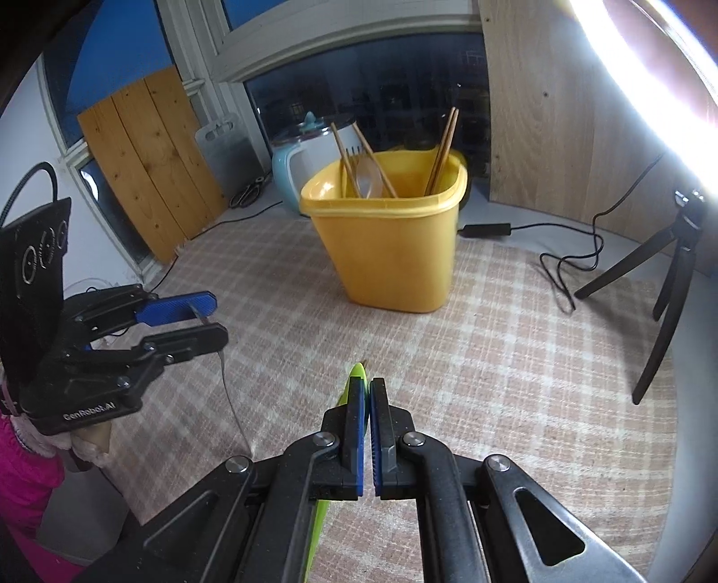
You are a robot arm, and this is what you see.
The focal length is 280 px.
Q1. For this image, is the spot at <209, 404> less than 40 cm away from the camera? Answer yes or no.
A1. yes

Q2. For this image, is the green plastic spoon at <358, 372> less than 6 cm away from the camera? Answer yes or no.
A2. no

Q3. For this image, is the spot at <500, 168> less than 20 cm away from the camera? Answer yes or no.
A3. no

